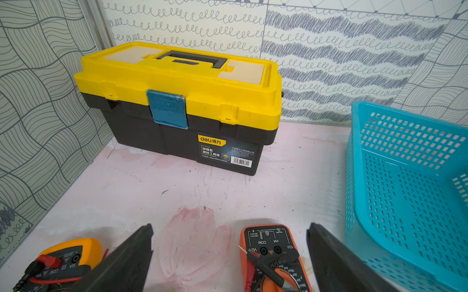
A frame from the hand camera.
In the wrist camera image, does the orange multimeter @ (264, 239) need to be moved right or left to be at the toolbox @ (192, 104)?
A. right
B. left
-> B.
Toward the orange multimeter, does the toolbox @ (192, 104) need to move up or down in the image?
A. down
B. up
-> A.
